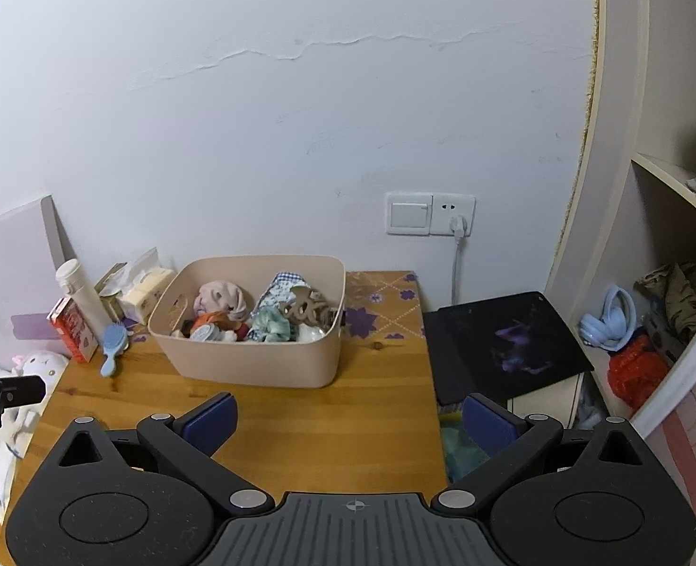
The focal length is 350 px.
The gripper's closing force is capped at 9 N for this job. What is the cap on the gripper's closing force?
The closing force is capped at 9 N.
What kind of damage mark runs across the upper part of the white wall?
Crack
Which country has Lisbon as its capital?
Portugal
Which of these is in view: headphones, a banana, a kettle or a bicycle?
Headphones
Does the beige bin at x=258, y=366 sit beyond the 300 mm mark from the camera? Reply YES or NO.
YES
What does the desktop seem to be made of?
It seems to be made of wood.
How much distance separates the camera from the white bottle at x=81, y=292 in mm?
541 mm
